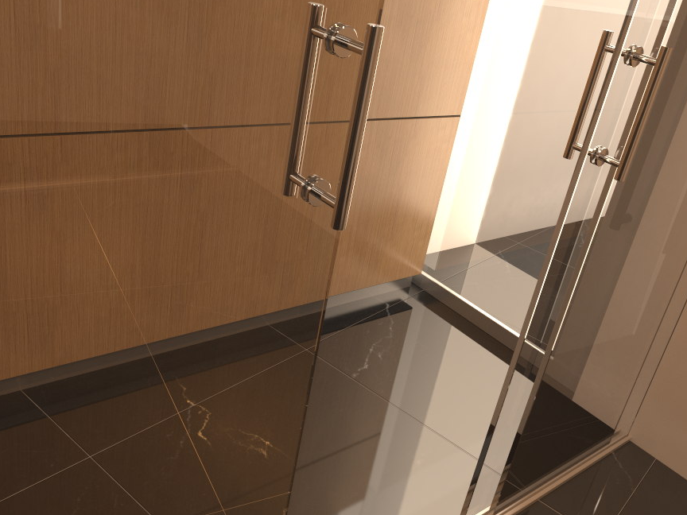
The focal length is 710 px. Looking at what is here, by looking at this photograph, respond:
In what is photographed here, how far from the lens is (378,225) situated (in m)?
3.19

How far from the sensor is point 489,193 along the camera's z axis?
3223mm

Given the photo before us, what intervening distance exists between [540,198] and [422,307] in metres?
0.82

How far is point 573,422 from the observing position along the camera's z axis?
7.62ft

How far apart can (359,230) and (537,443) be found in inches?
50.4

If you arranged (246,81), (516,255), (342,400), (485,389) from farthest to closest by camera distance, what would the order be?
(516,255) → (485,389) → (342,400) → (246,81)

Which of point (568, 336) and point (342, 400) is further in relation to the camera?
point (342, 400)

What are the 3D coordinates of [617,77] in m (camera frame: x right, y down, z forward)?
(0.62, -0.41, 1.59)

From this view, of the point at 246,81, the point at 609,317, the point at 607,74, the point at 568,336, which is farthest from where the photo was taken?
the point at 609,317

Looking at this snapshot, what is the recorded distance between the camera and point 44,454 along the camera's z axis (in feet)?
3.44

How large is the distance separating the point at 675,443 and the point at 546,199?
1.08m

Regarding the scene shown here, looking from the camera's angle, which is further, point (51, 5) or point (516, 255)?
point (516, 255)

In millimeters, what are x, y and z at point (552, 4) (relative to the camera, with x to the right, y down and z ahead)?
(846, -1026, 2821)

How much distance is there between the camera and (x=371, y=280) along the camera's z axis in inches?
131

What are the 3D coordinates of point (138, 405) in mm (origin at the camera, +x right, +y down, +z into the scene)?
(-322, 233, 1122)

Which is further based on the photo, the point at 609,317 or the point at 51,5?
the point at 609,317

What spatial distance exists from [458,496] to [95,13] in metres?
2.00

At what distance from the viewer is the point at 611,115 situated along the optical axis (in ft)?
5.39

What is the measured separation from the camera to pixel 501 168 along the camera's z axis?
315 cm

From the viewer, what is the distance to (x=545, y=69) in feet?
9.48

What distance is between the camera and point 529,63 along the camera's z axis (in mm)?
2945

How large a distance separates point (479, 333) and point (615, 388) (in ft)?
3.15

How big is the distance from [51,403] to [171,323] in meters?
0.20
